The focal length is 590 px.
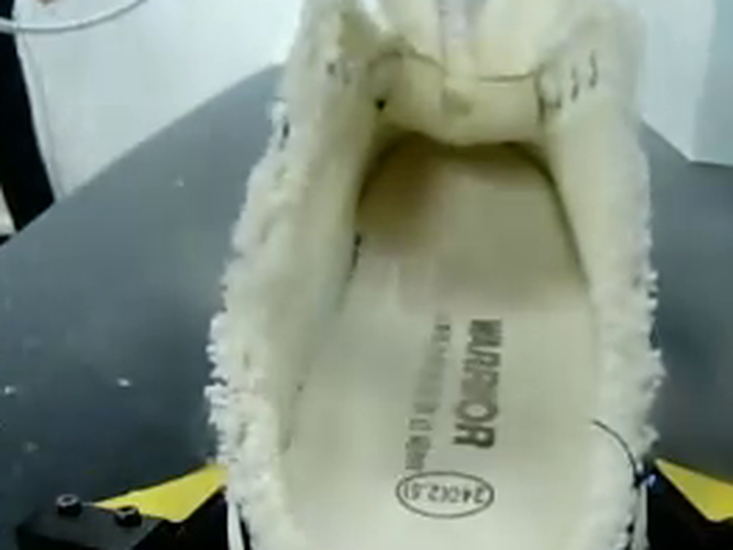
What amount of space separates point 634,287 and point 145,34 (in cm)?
175.5

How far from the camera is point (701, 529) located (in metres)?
0.073

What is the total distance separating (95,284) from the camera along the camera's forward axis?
21.9 centimetres

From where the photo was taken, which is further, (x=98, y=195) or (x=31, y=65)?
(x=31, y=65)

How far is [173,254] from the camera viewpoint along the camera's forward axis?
0.239m

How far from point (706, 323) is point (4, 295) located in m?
0.273

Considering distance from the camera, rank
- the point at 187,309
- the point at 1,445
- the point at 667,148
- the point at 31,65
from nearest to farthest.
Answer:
the point at 1,445, the point at 187,309, the point at 667,148, the point at 31,65

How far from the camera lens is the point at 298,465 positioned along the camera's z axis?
10.4 centimetres

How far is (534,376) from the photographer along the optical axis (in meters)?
0.125

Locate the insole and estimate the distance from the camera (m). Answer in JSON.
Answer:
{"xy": [448, 431], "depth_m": 0.113}

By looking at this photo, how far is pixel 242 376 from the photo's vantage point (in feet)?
0.296

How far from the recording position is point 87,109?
5.474 ft

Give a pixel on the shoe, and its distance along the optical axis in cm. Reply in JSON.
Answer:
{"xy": [437, 362], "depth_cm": 13.3}

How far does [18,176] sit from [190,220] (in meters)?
1.257

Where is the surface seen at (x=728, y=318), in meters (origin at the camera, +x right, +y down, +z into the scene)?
(0.129, 0.016, 0.182)

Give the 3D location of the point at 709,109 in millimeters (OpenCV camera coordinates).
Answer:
(219, -108, 322)

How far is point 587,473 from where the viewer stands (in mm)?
78

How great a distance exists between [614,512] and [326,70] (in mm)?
98

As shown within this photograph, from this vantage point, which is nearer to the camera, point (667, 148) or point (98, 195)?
point (98, 195)
